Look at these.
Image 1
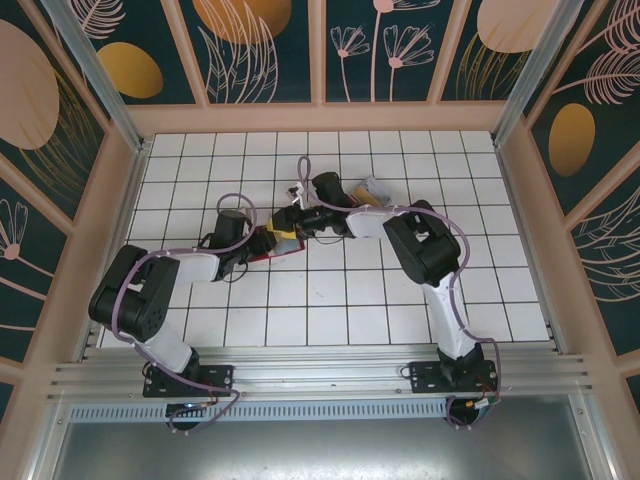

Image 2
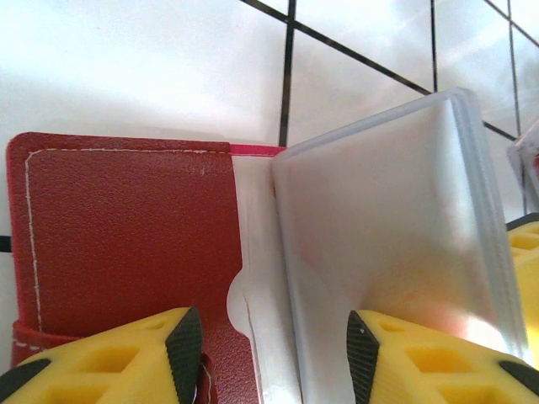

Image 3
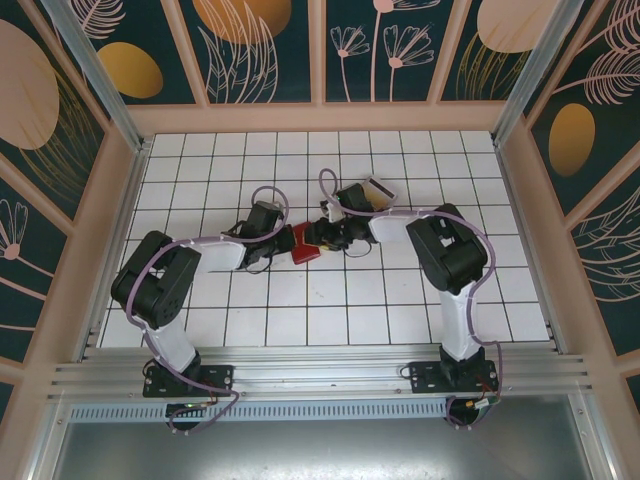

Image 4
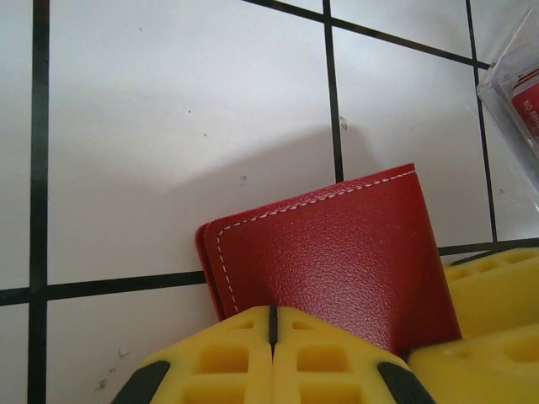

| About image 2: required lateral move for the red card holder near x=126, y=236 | left |
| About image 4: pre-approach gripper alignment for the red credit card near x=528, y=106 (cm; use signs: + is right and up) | (14, 4) |
